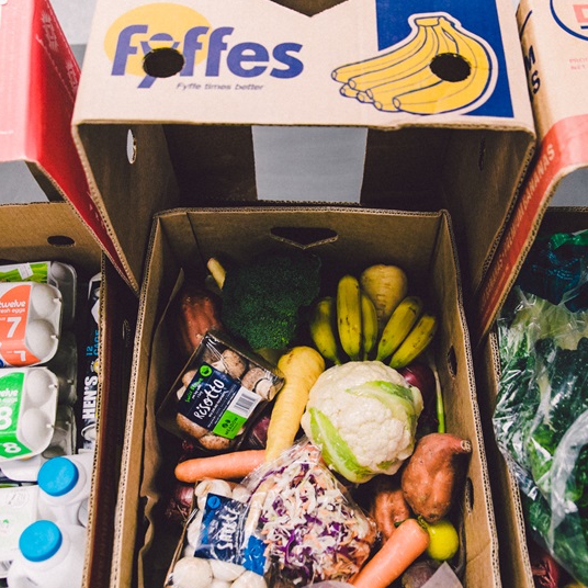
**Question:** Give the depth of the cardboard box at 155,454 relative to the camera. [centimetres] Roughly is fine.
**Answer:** 87 cm

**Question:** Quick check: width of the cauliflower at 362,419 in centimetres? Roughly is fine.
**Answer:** 13 cm

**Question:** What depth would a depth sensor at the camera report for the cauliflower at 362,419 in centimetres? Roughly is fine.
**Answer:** 80 cm

